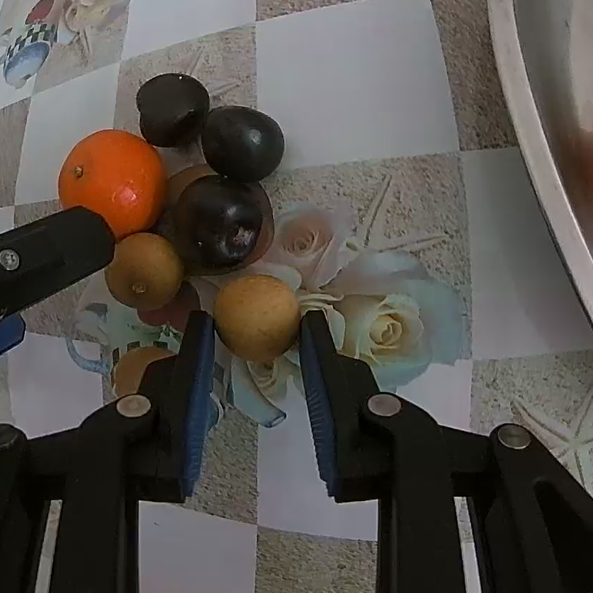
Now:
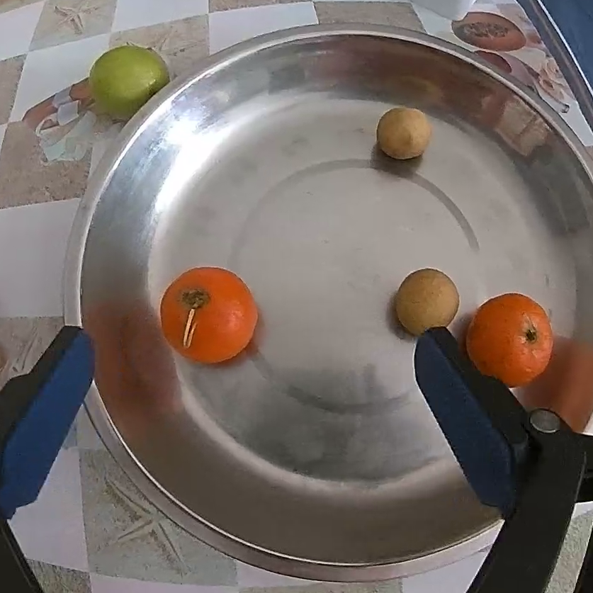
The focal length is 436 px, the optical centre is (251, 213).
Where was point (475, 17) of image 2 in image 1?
out of view
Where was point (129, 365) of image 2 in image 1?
[587, 215]
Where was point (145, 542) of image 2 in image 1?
hidden
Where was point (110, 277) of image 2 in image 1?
[543, 82]
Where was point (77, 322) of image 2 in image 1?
[543, 143]
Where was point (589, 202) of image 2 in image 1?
out of view
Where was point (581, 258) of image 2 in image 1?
out of view
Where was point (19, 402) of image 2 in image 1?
on the gripper
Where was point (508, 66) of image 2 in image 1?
out of view
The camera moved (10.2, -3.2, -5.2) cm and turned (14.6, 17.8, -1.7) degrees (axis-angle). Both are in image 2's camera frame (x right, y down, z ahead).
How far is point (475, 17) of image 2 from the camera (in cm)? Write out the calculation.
In image 1: out of view, so can't triangulate
Estimated depth: about 23.7 cm
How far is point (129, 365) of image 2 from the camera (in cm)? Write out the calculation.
In image 1: (587, 215)
Lens distortion: too large to triangulate
Estimated depth: about 15.7 cm
